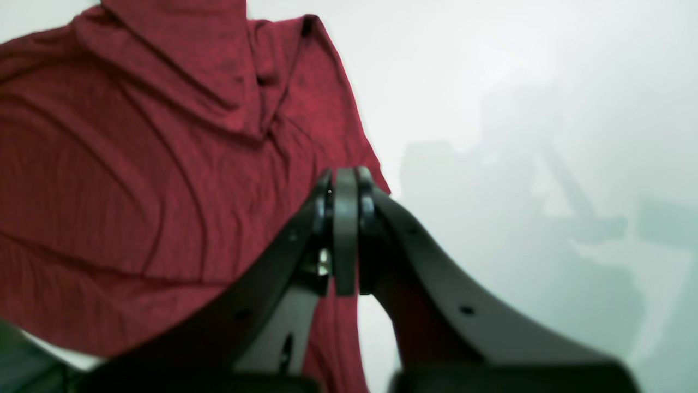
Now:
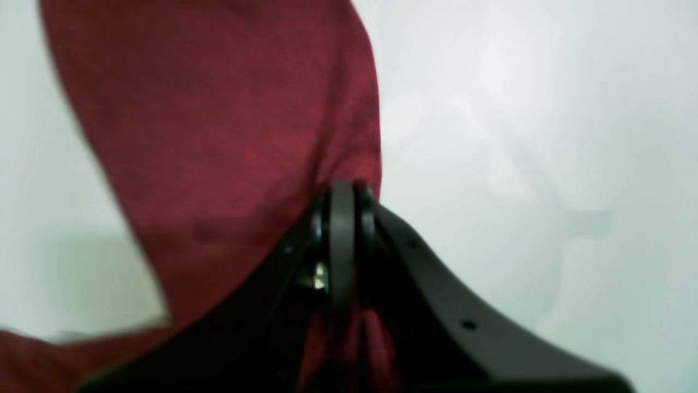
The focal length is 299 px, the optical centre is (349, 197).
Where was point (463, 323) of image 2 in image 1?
on the gripper
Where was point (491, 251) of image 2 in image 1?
[461, 50]
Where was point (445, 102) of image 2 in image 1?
out of view
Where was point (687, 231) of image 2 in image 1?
[616, 42]
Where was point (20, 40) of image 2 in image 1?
out of view
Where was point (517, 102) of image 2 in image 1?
out of view
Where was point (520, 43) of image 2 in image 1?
out of view
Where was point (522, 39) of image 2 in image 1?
out of view
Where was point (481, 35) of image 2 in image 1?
out of view
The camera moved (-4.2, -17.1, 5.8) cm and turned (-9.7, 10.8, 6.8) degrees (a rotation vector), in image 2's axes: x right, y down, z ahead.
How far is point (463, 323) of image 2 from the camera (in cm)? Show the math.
Same point in image 1: it moves with the camera, so can't triangulate
Depth by eye ~ 5.6 cm
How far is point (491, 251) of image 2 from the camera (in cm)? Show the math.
Same point in image 1: (461, 50)
Lens distortion: small
Without the rotation = (461, 50) rotated by (9.7, -10.8, -6.8) degrees = (387, -20)
Shift in y = -20 - 251 = -271 px
Pixels from centre = -20 - 197 = -217 px
Depth = (focal length * move down - pixels from centre * move ahead) / shift = (299 * (-17.1) - (-217) * 5.8) / (-271) = (-5112.9 - (-1258.6)) / (-271) = -3854.3 / (-271) = 14.2 cm
